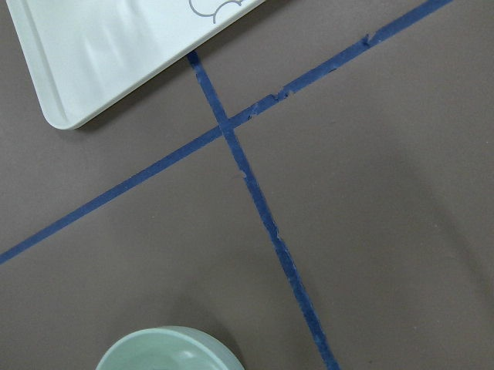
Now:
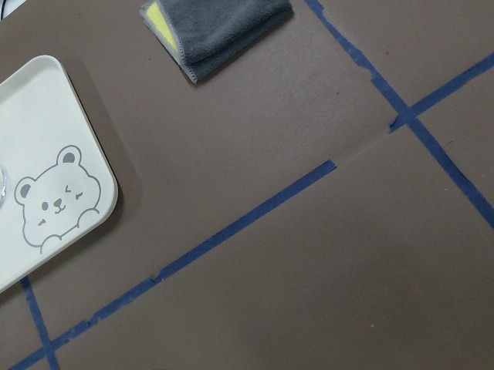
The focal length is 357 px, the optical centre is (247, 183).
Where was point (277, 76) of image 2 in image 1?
out of view
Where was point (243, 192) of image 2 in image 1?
out of view
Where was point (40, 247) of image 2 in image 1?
[213, 16]
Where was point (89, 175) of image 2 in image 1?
out of view
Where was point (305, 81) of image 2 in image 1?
out of view
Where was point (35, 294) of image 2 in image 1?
[206, 71]
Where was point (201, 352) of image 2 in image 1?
[431, 121]
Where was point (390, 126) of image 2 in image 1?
out of view
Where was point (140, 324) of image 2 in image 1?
[346, 94]
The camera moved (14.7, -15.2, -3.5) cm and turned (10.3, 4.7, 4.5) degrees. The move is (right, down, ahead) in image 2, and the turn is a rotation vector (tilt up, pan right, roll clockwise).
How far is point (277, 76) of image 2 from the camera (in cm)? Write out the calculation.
Same point in image 1: out of view, so can't triangulate
Estimated depth ≈ 33.9 cm
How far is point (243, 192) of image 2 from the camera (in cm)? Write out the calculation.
Same point in image 1: out of view, so can't triangulate
Estimated depth ≈ 32.5 cm
